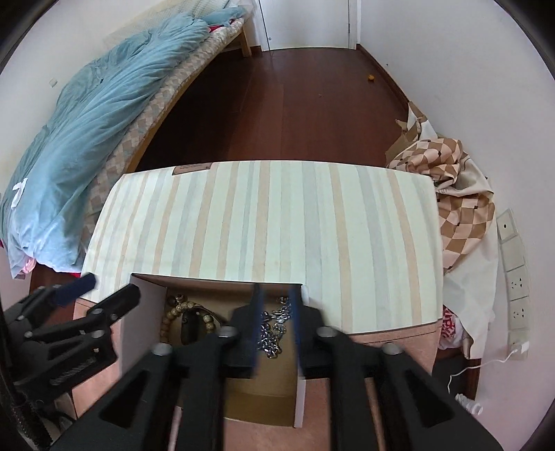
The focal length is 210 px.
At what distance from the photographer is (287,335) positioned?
207 mm

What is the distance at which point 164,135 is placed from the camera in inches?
43.63

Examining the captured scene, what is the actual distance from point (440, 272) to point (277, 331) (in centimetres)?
21.5

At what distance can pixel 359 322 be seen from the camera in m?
0.203

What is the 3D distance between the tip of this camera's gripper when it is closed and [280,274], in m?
0.107

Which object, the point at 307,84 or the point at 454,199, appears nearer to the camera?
the point at 454,199

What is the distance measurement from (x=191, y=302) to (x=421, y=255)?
0.930 ft

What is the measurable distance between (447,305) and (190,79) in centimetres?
120.4

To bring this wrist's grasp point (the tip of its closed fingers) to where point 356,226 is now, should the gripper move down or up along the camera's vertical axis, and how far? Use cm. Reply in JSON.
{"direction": "up", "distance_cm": 4.8}

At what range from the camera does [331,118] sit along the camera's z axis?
96.6cm

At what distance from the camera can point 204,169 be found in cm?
31.6

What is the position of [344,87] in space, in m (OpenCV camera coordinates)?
(0.444, -0.958, 1.088)

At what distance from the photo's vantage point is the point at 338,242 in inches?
9.48

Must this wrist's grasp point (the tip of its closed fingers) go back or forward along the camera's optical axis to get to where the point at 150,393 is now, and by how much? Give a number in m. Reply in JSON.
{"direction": "back", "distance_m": 0.087}

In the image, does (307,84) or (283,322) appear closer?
(283,322)

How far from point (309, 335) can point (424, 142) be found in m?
0.707

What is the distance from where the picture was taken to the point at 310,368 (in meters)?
0.067

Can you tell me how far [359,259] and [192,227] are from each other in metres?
0.217

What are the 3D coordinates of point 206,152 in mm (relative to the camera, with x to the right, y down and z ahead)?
(-350, -420, 976)

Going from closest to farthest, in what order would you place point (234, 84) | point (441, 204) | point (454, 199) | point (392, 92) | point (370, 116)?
point (454, 199) → point (441, 204) → point (370, 116) → point (392, 92) → point (234, 84)

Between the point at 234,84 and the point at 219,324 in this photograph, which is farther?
the point at 234,84

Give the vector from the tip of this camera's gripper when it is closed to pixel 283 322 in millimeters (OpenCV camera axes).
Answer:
(7, 54, 82)

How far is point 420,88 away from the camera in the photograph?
0.712m

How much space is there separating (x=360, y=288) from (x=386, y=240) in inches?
2.64

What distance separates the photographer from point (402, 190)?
256 millimetres

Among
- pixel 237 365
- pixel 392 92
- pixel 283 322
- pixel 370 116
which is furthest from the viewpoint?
pixel 392 92

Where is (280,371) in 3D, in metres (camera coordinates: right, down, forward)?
(0.005, 0.142, 0.192)
